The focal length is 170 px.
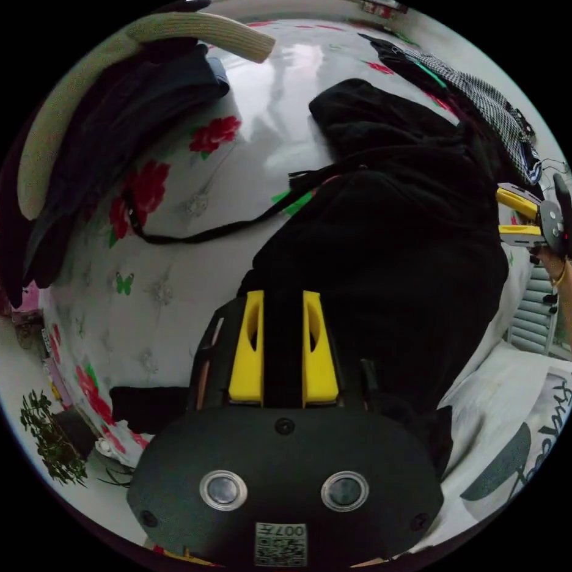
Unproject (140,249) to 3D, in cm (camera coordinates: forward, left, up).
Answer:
(21.4, 23.2, 6.0)

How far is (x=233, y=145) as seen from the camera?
0.663 feet

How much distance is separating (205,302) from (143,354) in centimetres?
17.1

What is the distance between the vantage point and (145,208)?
0.211 metres

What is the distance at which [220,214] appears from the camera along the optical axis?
0.674ft

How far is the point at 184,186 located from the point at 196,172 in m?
0.027

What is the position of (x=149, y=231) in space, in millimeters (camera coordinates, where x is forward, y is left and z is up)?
(212, 214, 88)

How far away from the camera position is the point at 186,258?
0.209 metres

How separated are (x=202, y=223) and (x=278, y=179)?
4.53 inches

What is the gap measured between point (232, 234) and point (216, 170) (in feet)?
0.353

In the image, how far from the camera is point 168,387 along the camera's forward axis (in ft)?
0.702

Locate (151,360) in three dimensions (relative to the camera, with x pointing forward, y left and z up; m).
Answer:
(0.219, 0.229, -0.122)

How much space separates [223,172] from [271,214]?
0.330ft

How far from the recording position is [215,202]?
8.09 inches

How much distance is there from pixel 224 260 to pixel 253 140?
0.187 meters

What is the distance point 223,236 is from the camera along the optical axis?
8.11 inches

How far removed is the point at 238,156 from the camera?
20.2 centimetres

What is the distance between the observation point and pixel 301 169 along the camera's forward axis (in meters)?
0.199
